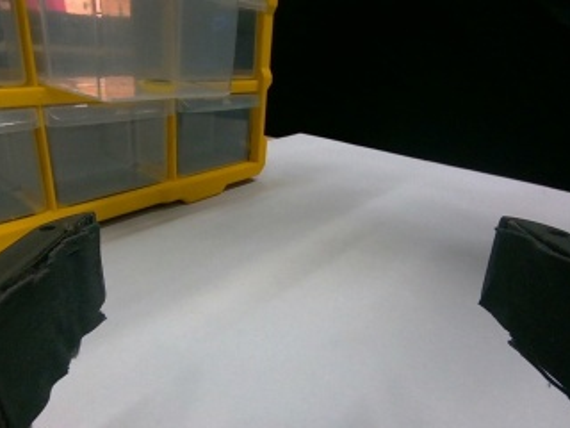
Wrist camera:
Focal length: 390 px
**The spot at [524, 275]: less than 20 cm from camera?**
Yes.

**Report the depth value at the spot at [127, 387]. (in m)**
It's about 0.18 m away.

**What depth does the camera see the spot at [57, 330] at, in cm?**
7 cm from the camera.

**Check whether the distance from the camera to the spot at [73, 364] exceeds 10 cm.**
Yes.

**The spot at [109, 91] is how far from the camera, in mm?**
I'd say 271 mm.

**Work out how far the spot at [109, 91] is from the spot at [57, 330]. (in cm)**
It comes to 24 cm.

